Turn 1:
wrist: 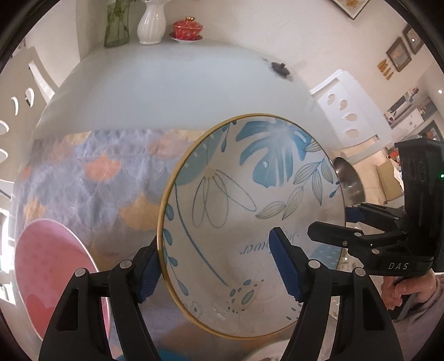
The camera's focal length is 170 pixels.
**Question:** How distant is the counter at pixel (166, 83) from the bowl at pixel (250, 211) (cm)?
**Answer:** 31.1

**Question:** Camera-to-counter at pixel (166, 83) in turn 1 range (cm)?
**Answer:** 29.9

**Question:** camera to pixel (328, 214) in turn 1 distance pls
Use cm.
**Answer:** 17.3

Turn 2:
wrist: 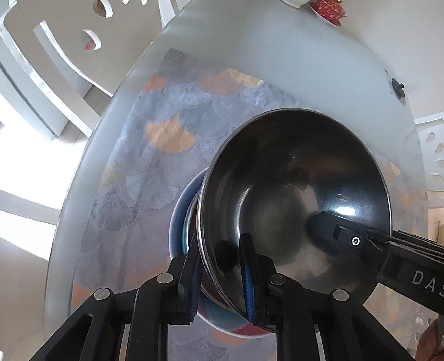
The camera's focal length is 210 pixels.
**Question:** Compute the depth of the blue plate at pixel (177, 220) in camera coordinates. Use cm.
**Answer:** 12.7

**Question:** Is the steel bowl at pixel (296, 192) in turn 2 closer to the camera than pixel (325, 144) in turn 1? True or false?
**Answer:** true

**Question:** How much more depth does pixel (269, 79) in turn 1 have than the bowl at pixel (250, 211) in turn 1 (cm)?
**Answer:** 28.5

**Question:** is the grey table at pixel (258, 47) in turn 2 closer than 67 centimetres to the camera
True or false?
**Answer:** true

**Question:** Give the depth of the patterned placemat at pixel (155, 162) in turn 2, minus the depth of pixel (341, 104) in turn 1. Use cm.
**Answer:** -25.4

